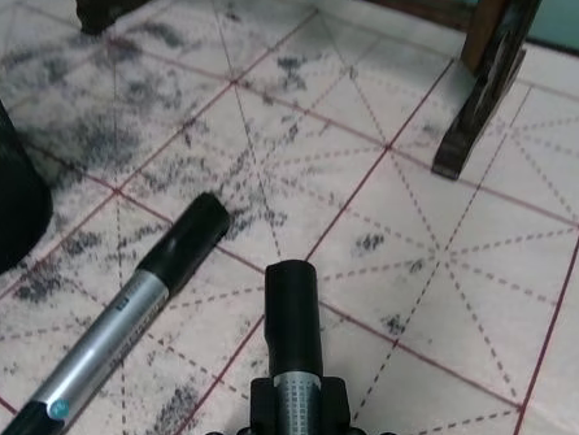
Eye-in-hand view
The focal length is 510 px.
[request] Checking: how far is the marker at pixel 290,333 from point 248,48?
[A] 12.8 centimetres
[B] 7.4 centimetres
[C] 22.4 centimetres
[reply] C
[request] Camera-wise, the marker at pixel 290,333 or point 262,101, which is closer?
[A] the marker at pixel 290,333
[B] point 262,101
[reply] A
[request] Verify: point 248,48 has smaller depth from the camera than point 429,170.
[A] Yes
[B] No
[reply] B
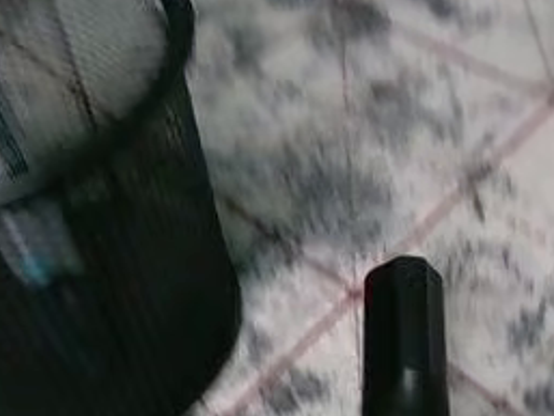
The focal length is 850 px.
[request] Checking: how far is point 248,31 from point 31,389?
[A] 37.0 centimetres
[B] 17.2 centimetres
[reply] B
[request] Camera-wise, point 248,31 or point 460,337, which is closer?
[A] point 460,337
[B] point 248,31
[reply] A
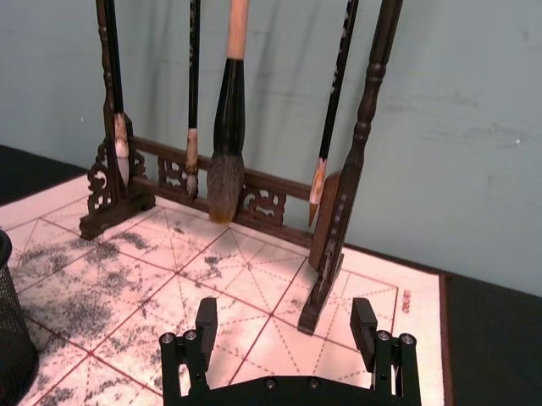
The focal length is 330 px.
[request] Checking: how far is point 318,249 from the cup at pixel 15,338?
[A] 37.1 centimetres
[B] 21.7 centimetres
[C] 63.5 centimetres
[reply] B
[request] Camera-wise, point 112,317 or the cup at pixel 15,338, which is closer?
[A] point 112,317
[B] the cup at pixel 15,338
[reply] B
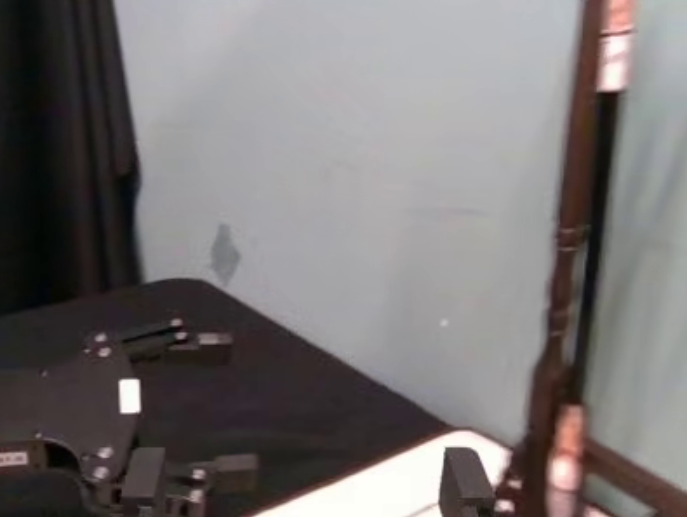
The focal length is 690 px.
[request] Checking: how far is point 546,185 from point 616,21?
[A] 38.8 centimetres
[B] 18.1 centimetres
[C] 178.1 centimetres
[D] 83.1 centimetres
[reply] B
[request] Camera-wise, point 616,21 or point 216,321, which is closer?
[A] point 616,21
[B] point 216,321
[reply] A
